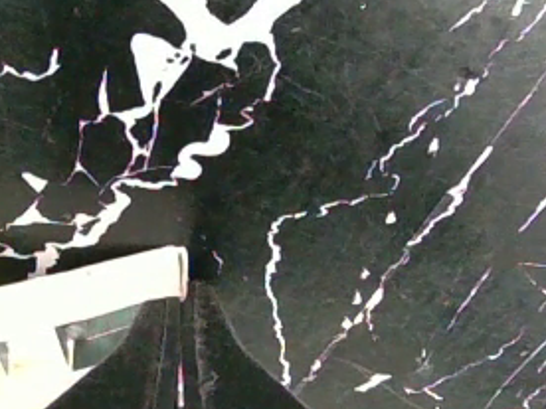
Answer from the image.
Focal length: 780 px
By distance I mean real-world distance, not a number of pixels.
How much distance lies between the spot at pixel (406, 346) and the spot at pixel (238, 129), point to point? Tell me briefly. 6.7 centimetres
Of the spot at pixel (329, 78) and the spot at pixel (406, 346), which lies nearer to the camera? Tell me briefly. Looks like the spot at pixel (329, 78).
Tell me: the spot at pixel (95, 330) or the spot at pixel (194, 0), which is nearer the camera? Tell me briefly. The spot at pixel (194, 0), it seems.
